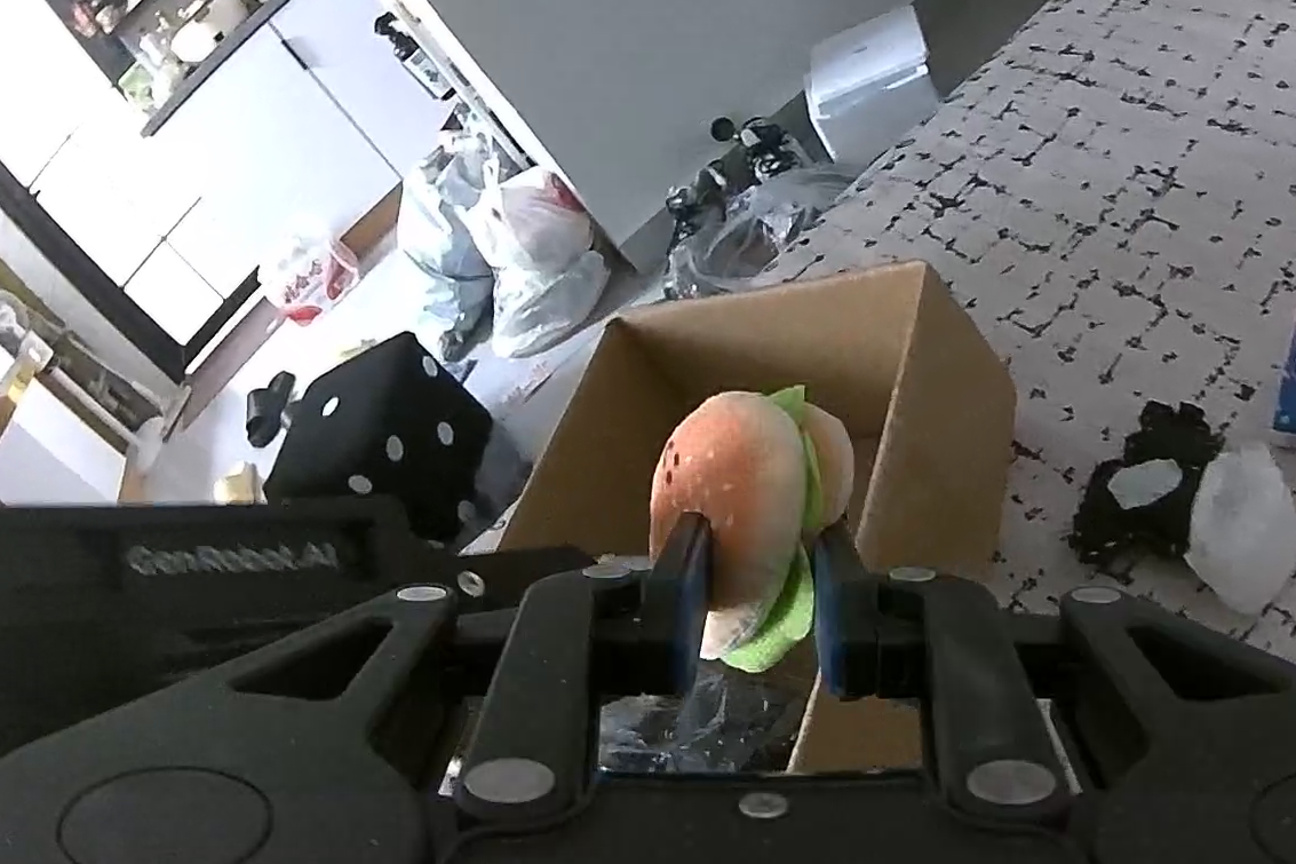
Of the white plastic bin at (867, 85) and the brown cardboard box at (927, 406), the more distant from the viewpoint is the white plastic bin.
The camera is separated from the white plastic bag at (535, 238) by 54.1 inches.
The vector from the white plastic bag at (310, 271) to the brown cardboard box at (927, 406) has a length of 91.0 inches.
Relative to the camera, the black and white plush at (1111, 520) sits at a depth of 10.7 inches.
